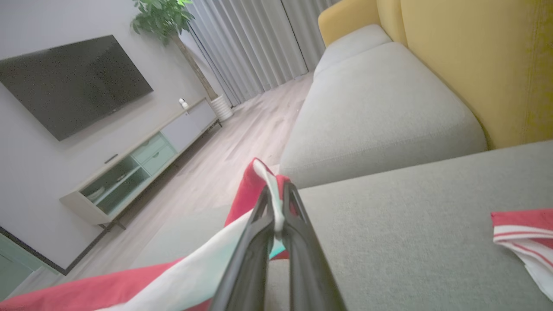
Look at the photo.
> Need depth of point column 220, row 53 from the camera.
about 362.2 centimeters
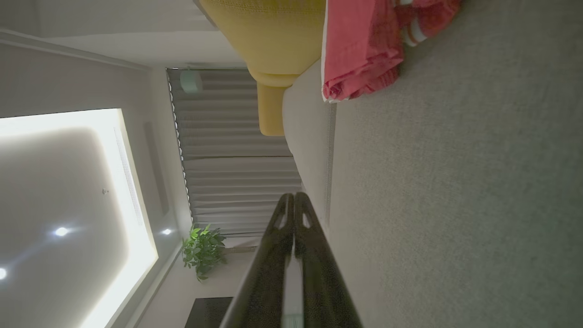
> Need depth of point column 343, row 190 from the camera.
about 34.4 centimeters
